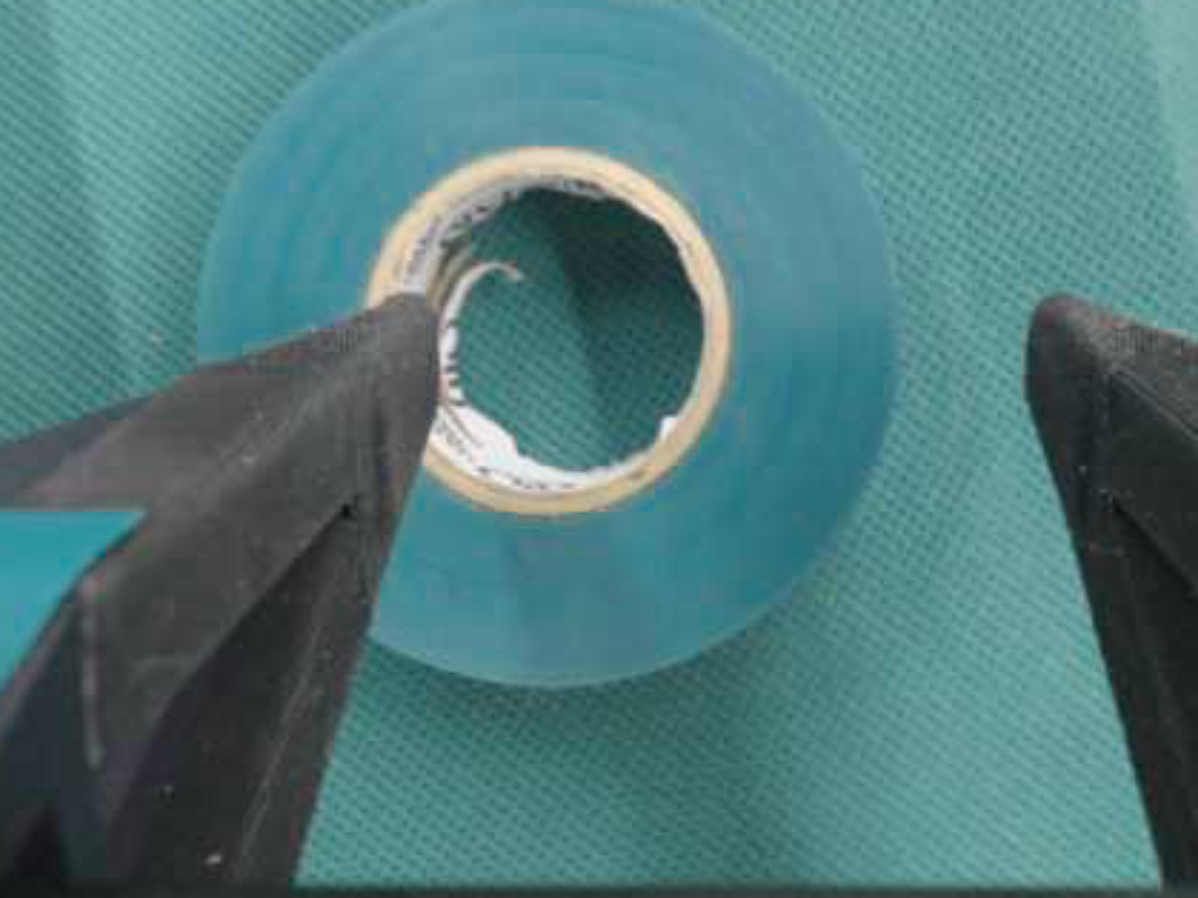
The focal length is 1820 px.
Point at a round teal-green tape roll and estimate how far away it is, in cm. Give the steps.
Pixel: (544, 576)
Edges: (384, 26), (748, 621)
Size in the image = sqrt((748 - 384)^2 + (621 - 26)^2) = 698 px
Real size ≈ 7.0 cm
Depth = focal length * real size / size in the image = 1820 * 7.0 / 698 = 18.3 cm
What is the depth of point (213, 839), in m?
0.124
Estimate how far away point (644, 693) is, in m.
0.197
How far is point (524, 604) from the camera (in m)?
0.181
